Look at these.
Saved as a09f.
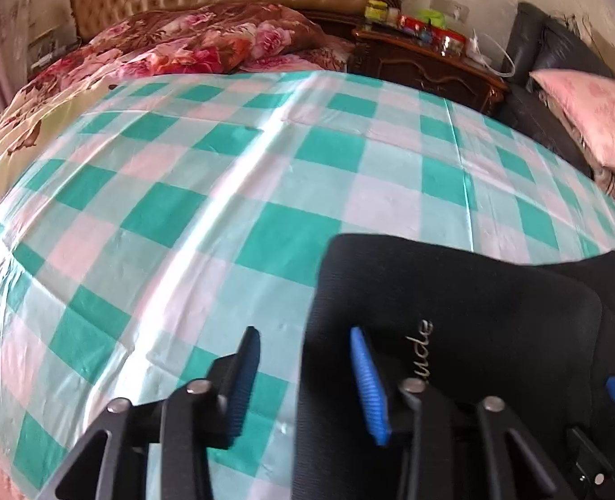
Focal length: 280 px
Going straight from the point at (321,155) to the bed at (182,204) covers 12.9 cm.
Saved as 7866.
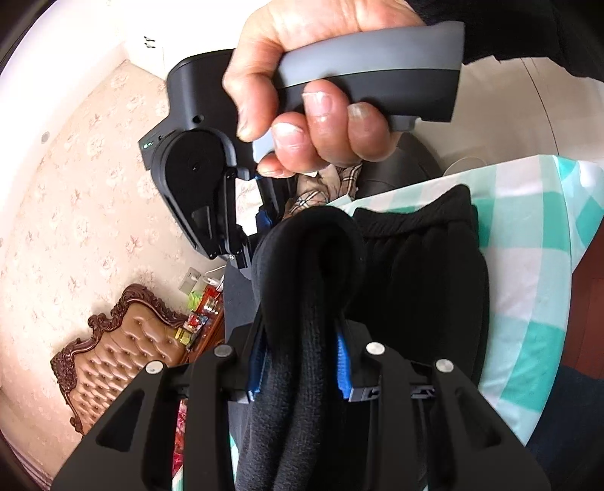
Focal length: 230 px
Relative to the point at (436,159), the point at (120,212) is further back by 35.7 cm.
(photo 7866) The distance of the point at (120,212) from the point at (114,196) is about 12.9 cm.
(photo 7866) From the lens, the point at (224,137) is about 11.2 cm away.
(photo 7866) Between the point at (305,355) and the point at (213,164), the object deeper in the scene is the point at (213,164).
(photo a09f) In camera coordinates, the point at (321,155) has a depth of 24.2 cm.
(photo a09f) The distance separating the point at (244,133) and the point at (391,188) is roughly 16.7 cm.
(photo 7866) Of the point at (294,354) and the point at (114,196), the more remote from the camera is the point at (114,196).
